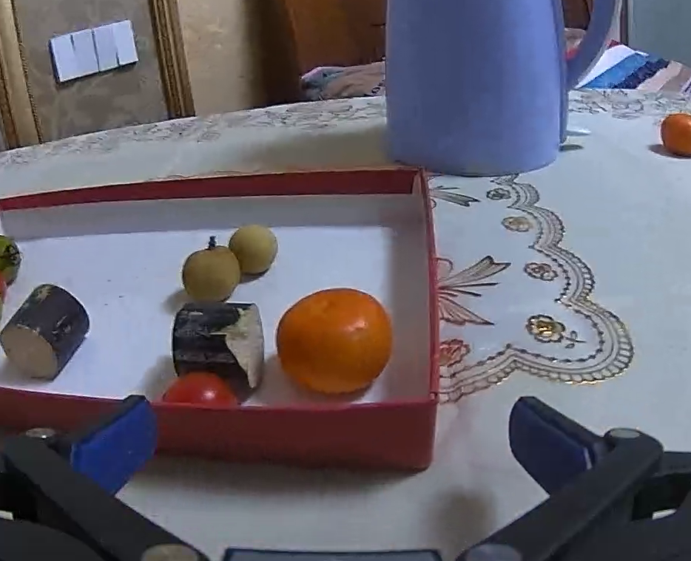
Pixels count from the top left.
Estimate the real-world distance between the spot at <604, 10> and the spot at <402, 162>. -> The straight-line distance between the spot at <604, 10> and the spot at <402, 162> is 21.9 centimetres.
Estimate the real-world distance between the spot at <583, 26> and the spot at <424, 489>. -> The straight-line distance between the spot at <583, 26> and the spot at <424, 489> is 253.1 centimetres.
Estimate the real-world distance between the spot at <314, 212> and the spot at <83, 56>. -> The straight-line distance between the spot at <314, 212> and the spot at <83, 56> is 85.8 centimetres.
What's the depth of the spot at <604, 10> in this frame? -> Looking through the camera, the spot at <604, 10> is about 37.8 centimetres away.
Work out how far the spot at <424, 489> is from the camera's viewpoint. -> The range from the camera to the spot at <424, 489> is 17.1 centimetres.
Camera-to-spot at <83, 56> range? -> Looking through the camera, the spot at <83, 56> is about 92.2 centimetres away.
